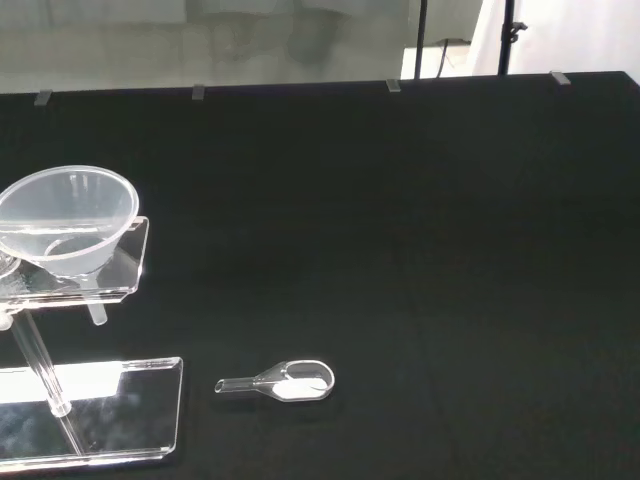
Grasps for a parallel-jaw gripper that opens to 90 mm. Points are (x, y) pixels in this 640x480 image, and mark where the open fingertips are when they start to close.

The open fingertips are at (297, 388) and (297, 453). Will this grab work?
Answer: No

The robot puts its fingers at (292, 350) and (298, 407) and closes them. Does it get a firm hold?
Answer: Yes

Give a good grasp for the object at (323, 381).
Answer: [[296, 358], [297, 397]]

